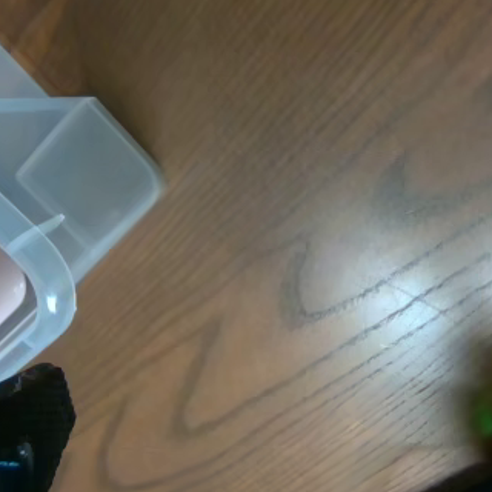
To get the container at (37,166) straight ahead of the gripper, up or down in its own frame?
down
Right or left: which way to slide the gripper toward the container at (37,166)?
left
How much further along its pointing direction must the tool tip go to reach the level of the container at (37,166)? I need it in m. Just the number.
0.218
